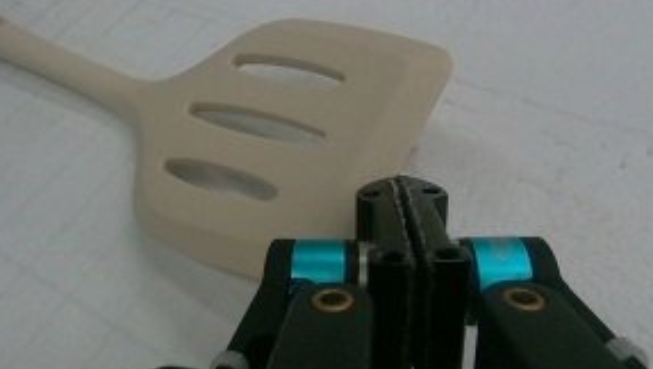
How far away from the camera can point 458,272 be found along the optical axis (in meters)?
0.07

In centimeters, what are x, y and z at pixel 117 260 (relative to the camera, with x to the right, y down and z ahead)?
(-6.3, 2.3, 15.1)

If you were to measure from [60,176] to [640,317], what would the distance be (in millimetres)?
184

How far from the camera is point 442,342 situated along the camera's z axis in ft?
0.25

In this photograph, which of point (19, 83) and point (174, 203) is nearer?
point (174, 203)

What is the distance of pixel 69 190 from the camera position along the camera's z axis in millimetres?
170

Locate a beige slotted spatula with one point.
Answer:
(285, 135)

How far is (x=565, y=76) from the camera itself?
6.77 inches

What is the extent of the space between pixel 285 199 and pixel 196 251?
0.108 ft

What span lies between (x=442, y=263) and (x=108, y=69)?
17.3 cm

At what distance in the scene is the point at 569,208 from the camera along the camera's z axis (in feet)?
0.47

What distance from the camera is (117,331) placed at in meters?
0.14

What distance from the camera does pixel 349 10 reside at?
0.679 feet

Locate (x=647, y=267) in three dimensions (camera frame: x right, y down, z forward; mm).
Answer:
(87, 22, 129)

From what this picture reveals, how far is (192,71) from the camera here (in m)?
0.19

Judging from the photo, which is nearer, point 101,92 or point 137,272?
point 137,272

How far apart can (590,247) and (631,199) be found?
0.072 feet
